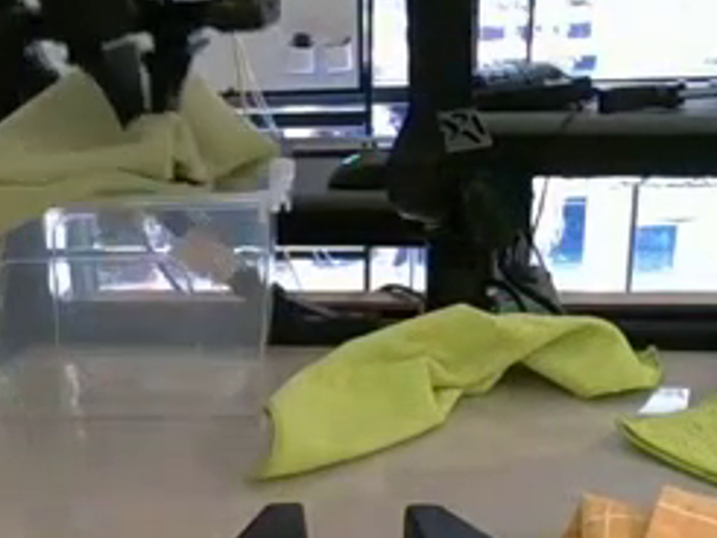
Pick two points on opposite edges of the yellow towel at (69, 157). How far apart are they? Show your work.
Real span ≈ 7.7 cm
Endpoints: (50, 88), (83, 204)
Apparent span = sqrt((83 - 50)^2 + (204 - 88)^2) = 121 px
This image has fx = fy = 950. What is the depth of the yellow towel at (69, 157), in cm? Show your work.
Depth = focal length * real span / apparent span = 950 * 7.7 / 121 = 60.5 cm
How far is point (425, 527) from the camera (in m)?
0.10
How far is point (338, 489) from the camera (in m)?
0.54
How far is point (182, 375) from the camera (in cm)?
64.9
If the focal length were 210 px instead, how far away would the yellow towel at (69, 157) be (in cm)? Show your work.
Depth = focal length * real span / apparent span = 210 * 7.7 / 121 = 13.4 cm
